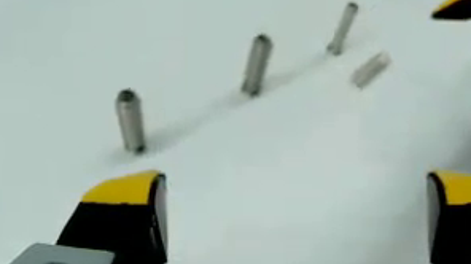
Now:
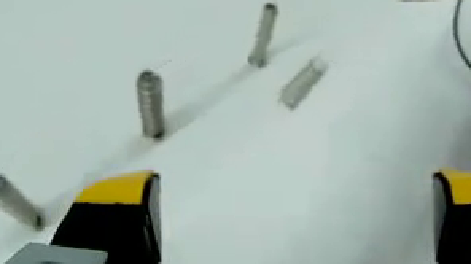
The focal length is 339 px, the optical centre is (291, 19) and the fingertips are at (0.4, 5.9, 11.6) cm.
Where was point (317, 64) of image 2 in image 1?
[382, 58]
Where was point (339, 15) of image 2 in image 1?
[400, 23]
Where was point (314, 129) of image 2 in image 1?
[375, 112]
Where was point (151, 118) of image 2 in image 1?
[255, 75]
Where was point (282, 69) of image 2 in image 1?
[353, 58]
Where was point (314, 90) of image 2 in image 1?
[378, 79]
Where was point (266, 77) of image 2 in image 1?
[340, 63]
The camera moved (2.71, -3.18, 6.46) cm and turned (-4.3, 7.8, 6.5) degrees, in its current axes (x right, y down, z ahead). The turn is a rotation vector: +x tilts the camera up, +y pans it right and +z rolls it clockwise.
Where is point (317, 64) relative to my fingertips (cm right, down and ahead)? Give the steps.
In image 1: (382, 58)
Lens distortion: small
With the camera's turn undone = (382, 58) rotated by (4.3, -7.8, -6.5) degrees = (336, 24)
Shift in y = 24 - 64 = -40 px
Pixels from centre = 24 - 19 = 5 px
Depth = (focal length * move down - pixels from centre * move ahead) / shift = (339 * (-3.18) - 5 * 6.46) / (-40) = (-1078.02 - 32.3) / (-40) = -1110.32 / (-40) = 27.8 cm
Right of the camera = (x - centre x) * depth / focal length = (317 - 291) * 27.8 / 339 = 2.1 cm
Down from the camera = (y - centre y) * depth / focal length = (64 - 19) * 27.8 / 339 = 3.7 cm
From the fingertips = (right, down, depth) - fingertips = (2.1, 3.7, 27.8) - (0.4, 5.9, 11.6) = (1.7, -2.2, 16.2) cm
Between the fingers? no
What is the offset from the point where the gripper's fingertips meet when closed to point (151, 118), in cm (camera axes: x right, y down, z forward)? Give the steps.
In image 1: (255, 75)
Lens distortion: too large to triangulate
Depth by eye ~ 19.1 cm
Right of the camera ~ -8.7 cm
Down from the camera ~ 6.2 cm
From the fingertips = (right, down, depth) - fingertips = (-8.7, 6.2, 19.1) - (0.4, 5.9, 11.6) = (-9.1, 0.3, 7.5) cm
Between the fingers? no
